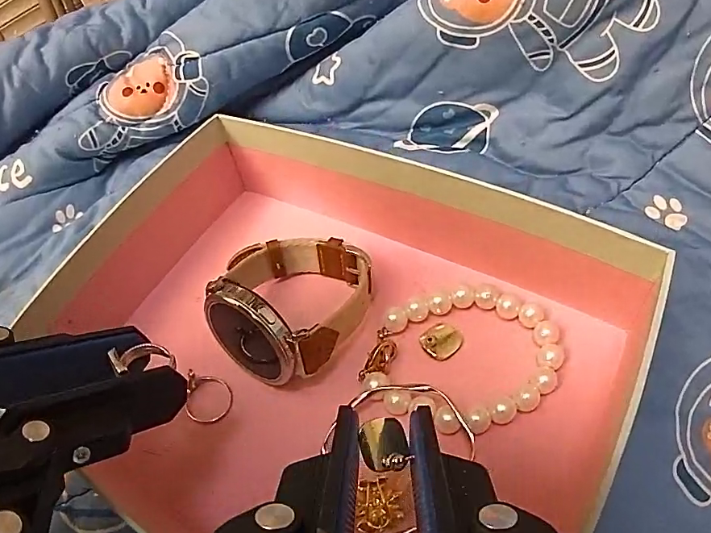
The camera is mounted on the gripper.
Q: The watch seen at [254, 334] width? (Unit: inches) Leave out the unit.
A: 2.5
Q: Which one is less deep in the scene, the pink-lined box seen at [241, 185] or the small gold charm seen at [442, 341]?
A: small gold charm
